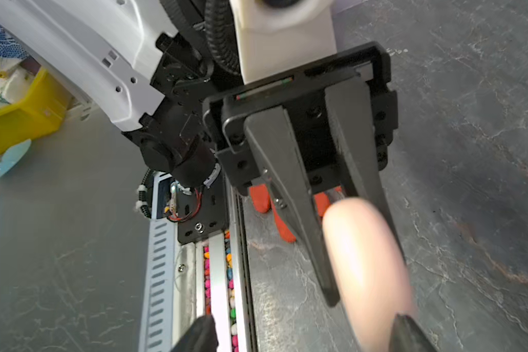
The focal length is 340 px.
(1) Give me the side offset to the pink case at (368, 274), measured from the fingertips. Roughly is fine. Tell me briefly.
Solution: 0.02 m right.
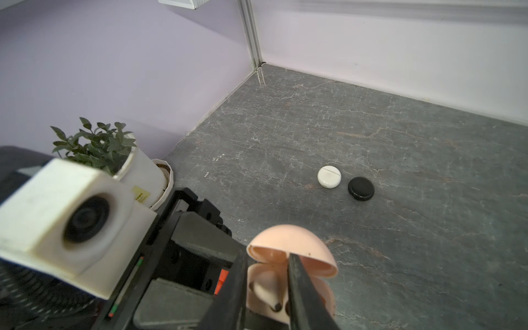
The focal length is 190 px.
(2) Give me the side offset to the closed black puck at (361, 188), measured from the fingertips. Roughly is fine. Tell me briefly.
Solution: 0.20 m right.
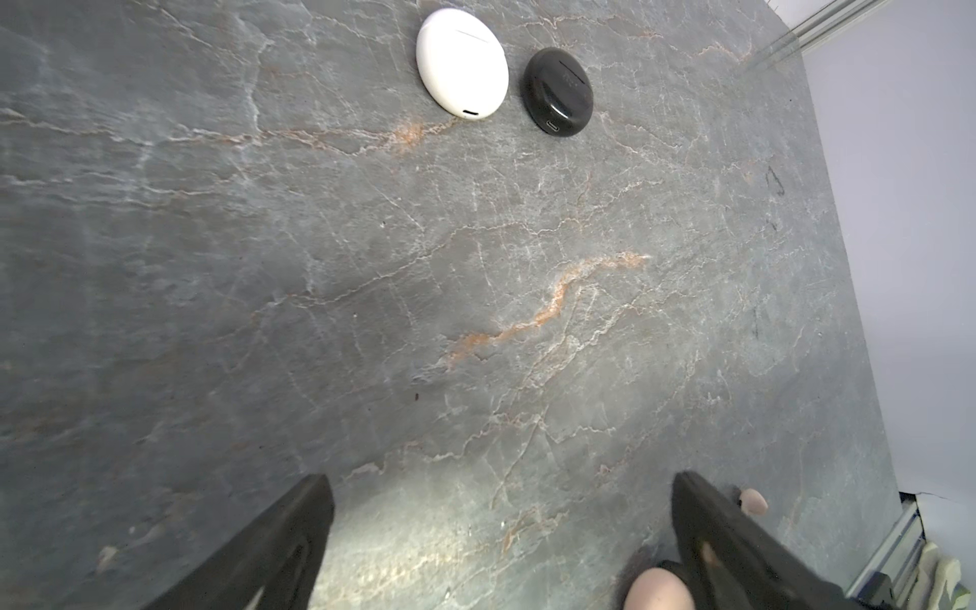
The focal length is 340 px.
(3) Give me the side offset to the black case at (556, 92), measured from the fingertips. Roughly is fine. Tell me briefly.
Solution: 0.04 m right.
